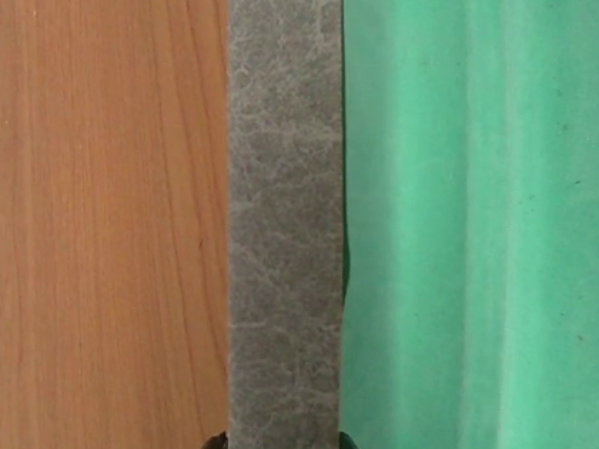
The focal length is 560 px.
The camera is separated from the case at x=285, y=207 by 70 millimetres.
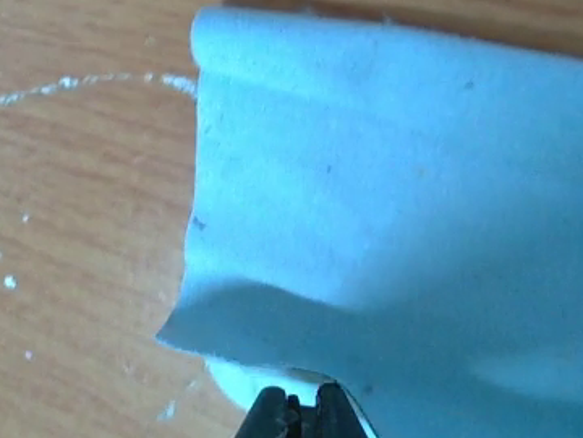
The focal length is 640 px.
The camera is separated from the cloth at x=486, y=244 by 86 millimetres.
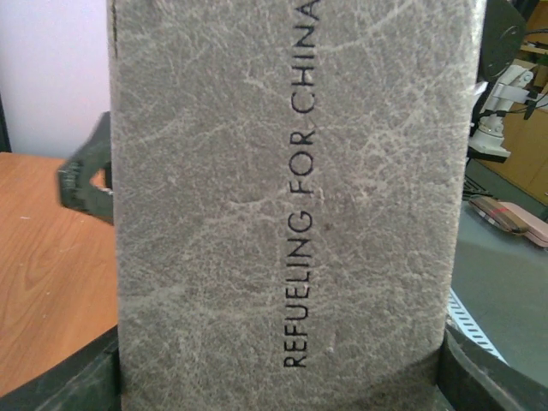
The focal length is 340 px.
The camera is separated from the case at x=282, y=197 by 60 millimetres.
